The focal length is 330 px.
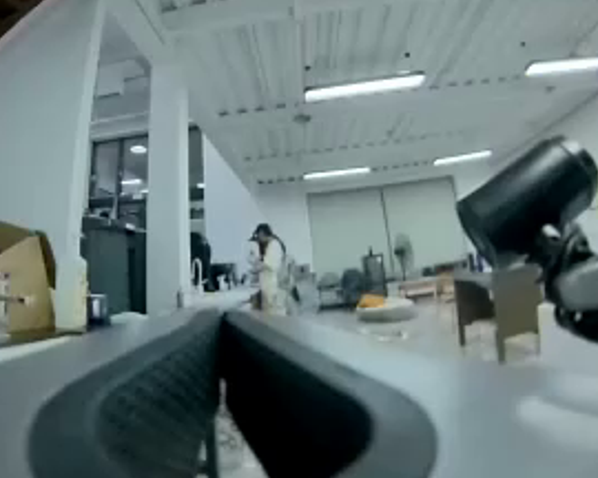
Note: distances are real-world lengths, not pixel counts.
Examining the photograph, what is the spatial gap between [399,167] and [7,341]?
5703 mm

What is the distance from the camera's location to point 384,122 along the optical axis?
15.475 ft

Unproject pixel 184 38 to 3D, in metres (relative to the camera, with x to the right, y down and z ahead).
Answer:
(-0.907, -1.658, 2.314)

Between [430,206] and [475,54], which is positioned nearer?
[475,54]

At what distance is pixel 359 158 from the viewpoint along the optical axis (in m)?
5.232

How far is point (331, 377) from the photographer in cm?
7.5

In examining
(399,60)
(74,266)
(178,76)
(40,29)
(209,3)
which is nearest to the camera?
(74,266)

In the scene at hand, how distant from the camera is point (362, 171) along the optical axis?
5.596 meters

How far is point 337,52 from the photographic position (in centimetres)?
295.0

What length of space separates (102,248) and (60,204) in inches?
16.27

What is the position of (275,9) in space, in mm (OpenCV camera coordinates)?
(-97, -1589, 1982)

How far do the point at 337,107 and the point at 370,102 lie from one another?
0.421 m

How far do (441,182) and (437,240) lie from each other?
100.2 centimetres

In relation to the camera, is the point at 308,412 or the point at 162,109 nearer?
the point at 308,412

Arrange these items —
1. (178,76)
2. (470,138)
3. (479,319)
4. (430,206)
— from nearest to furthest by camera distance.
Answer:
(178,76) → (479,319) → (470,138) → (430,206)

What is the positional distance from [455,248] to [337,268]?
80.36 inches

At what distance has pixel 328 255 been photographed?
5920mm

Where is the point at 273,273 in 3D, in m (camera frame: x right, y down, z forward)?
(-0.267, 0.374, 3.694)

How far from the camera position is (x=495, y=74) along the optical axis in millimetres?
3844

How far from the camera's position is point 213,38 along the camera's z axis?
2.420 m

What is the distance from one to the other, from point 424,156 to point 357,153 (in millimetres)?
1069

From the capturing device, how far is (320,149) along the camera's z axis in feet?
17.604

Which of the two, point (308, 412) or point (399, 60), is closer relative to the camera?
point (308, 412)
